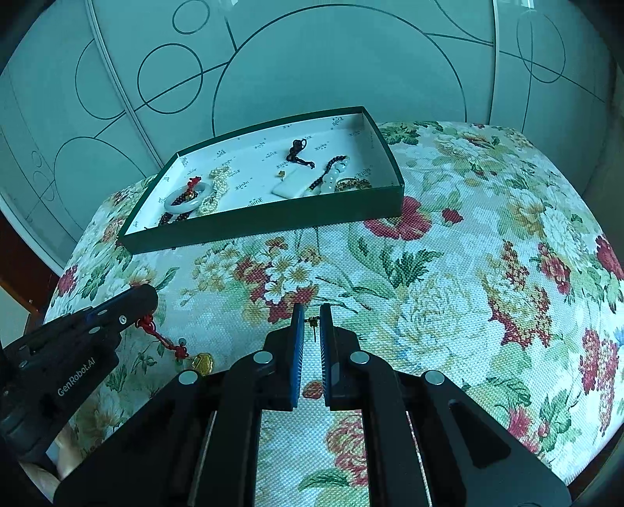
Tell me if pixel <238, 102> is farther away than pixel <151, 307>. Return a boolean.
true
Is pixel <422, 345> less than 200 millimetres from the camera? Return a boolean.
true
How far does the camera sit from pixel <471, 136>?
282 millimetres
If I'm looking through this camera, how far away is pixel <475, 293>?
147 millimetres
